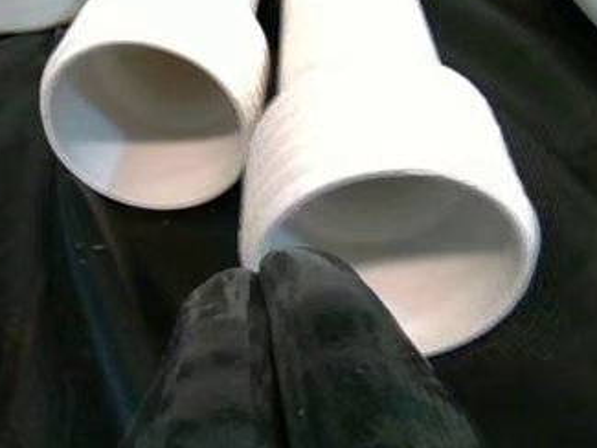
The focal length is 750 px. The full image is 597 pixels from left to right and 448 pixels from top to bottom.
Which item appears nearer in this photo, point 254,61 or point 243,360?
point 243,360

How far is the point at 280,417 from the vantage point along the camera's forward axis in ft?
0.220

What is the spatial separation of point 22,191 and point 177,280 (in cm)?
5.2

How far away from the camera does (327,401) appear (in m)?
0.064

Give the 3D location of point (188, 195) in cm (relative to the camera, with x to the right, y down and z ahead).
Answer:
(-2.5, -0.6, 16.5)

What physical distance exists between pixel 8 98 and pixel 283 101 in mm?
121

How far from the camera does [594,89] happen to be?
0.211 meters

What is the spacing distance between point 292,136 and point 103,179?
6.1cm

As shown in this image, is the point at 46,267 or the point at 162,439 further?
the point at 46,267

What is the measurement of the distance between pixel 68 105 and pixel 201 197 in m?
0.035

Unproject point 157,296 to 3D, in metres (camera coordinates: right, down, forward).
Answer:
(-0.029, 0.015, 0.149)

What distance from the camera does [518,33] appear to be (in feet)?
0.766

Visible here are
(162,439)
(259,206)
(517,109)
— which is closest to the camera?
(162,439)

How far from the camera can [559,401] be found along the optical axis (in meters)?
0.133

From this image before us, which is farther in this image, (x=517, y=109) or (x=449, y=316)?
(x=517, y=109)

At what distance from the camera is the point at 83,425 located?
0.415 ft

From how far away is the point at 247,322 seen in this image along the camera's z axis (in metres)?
0.076

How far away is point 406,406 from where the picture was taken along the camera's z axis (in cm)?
6.3

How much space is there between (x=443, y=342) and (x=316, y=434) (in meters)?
0.074

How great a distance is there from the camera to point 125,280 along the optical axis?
0.495 feet

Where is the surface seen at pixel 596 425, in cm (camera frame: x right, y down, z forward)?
(4.8, 3.3, 13.0)

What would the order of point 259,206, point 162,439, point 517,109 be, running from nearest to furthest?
1. point 162,439
2. point 259,206
3. point 517,109
